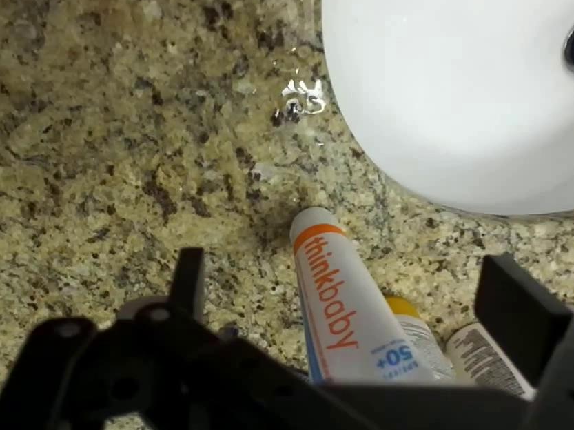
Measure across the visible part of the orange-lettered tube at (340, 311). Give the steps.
Physical size ≈ 4.3 cm
Endpoints: (305, 334), (378, 288)
Size in pixels = sqrt((378 - 305)^2 + (334 - 288)^2) = 86 px
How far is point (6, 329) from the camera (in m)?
0.376
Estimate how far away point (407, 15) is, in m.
0.297
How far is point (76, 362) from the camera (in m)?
0.097
